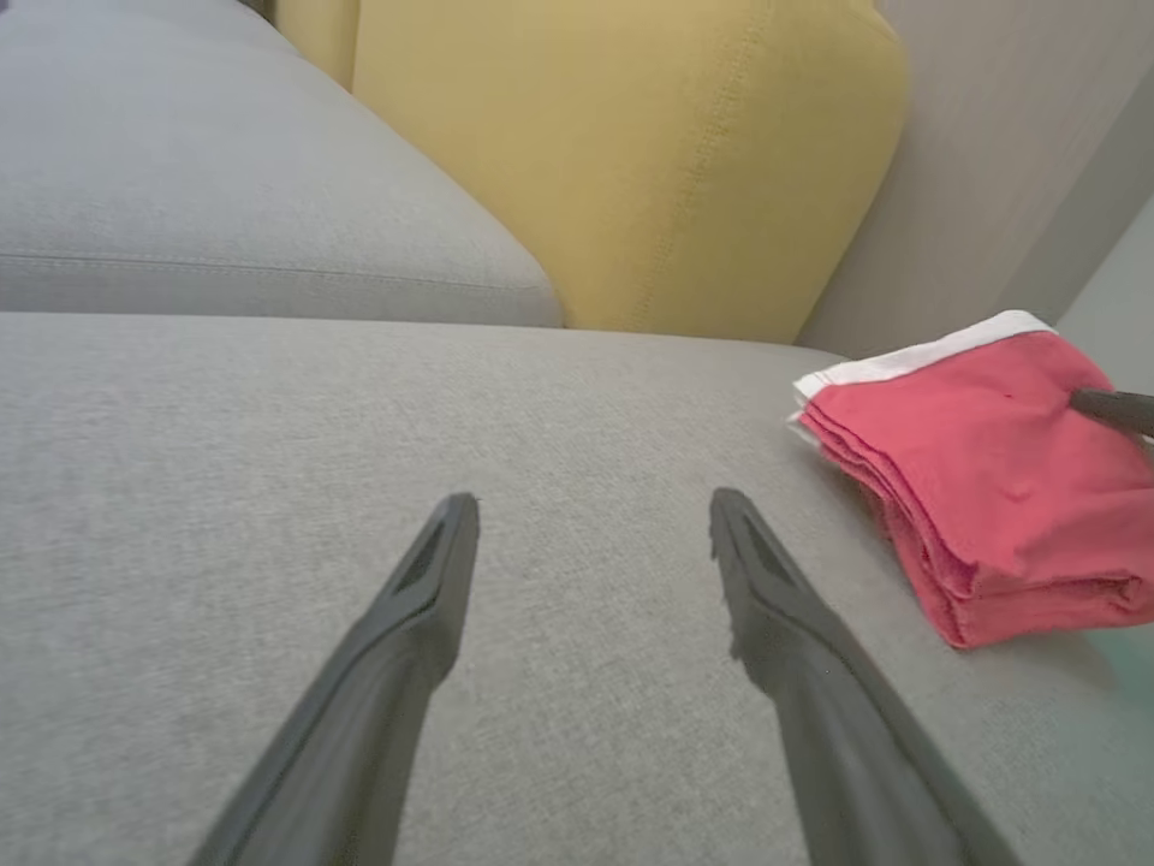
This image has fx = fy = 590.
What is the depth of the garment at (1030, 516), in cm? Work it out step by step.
Physical size ~ 16.1 cm
Endpoints: (914, 346), (1105, 626)
Size in pixels = sqrt((1105 - 914)**2 + (626 - 346)**2) = 339 px
Distance from the camera = focal length * physical size / size in pixels = 590 * 16.1 / 339 = 28.0 cm
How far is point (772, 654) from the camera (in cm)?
8.0
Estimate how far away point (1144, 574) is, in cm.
24.4
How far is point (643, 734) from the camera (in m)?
0.169
